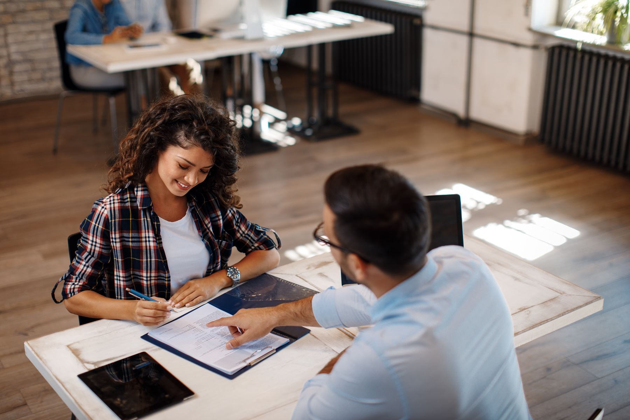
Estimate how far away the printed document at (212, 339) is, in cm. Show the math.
Edge pixels: (148, 333), (289, 340)
Real span ≈ 34.2 cm
Apparent span = √((289 - 148)² + (340 - 333)²) = 141 px
Focal length ≈ 660 px
Distance = focal length × real span / apparent span = 660 × 34.2 / 141 = 160.1 cm
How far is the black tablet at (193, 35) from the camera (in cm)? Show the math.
Edge pixels: (176, 34), (211, 34)
Real span ≈ 25.3 cm
Apparent span = 211 - 176 = 35 px
Distance = focal length × real span / apparent span = 660 × 25.3 / 35 = 477.1 cm
